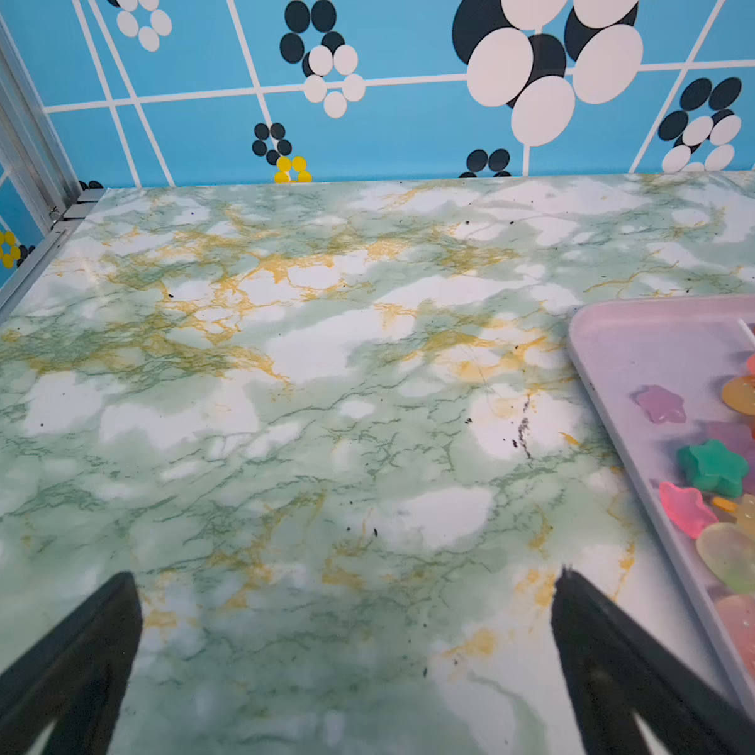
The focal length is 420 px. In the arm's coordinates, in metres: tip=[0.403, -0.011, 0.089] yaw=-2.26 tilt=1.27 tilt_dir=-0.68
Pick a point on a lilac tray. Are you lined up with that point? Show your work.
Lilac tray: at (675, 344)
Going straight down, the gripper lands at: (344, 675)
Gap right in the image ≈ 0.192 m
Gap up in the image ≈ 0.146 m
Image right, in the arm's axes = (cos(yaw), sin(yaw)) = (cos(-2.26), sin(-2.26)) = (-0.636, -0.772)
Image up, in the arm's axes = (-sin(yaw), cos(yaw)) = (0.772, -0.636)
Move = gap right · image right + gap up · image up = 0.192 · (-0.636, -0.772) + 0.146 · (0.772, -0.636) = (-0.009, -0.241) m
New position = tip + move = (0.403, -0.011) + (-0.009, -0.241) = (0.394, -0.252) m
Distance to move = √((-0.009)² + (-0.241)²) = 0.241 m
Lined up (within 0.02 m)? 0.241 ≥ 0.02, so no
